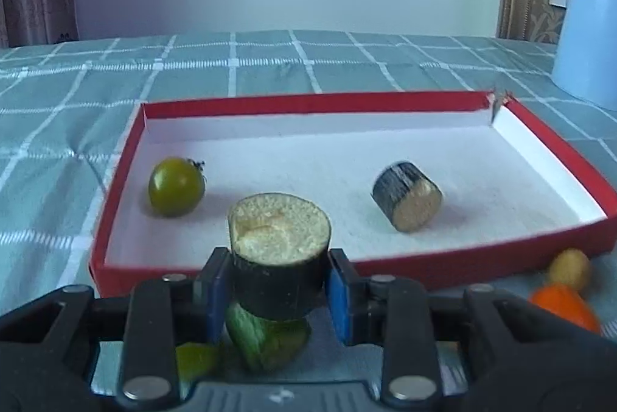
If the yellowish fruit at x=568, y=269 had to be moved to sit on the centre marker, should it go left or right?
Left.

Does moving the green tomato at x=176, y=186 a short way to the left in the image take it farther from the blue kettle at x=609, y=35?
Yes.

If the blue kettle at x=609, y=35 and the green tomato at x=176, y=186 are sorted by x with reverse=True, which ends up last, the green tomato at x=176, y=186 or the blue kettle at x=609, y=35?
The green tomato.

Which vertical line of a 3x3 composition grid lies farther from the red-rimmed white tray at x=524, y=200: right or left?
Left.

